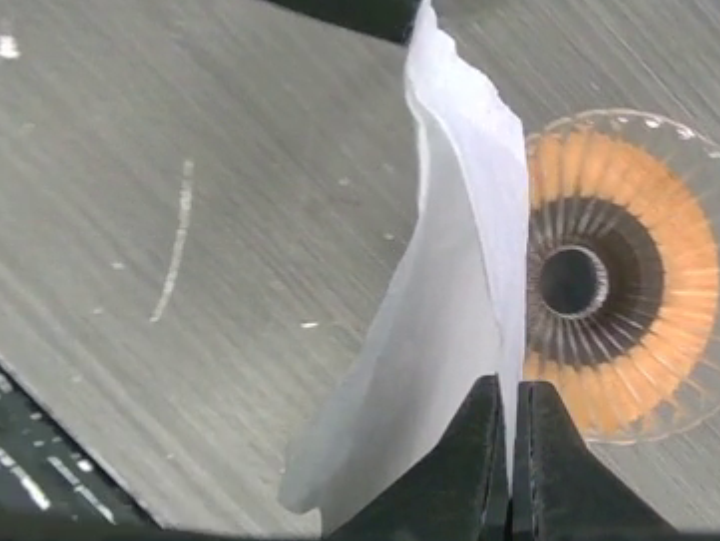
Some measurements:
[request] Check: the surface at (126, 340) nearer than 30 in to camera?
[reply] yes
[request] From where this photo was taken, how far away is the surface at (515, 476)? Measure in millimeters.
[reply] Depth: 99 mm.
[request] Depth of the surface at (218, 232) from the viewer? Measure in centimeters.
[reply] It's 43.7 cm away.
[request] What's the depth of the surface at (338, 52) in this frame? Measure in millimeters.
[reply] Depth: 440 mm.
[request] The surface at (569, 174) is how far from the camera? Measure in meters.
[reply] The surface at (569, 174) sits about 0.288 m away.
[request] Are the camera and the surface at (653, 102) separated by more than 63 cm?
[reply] no
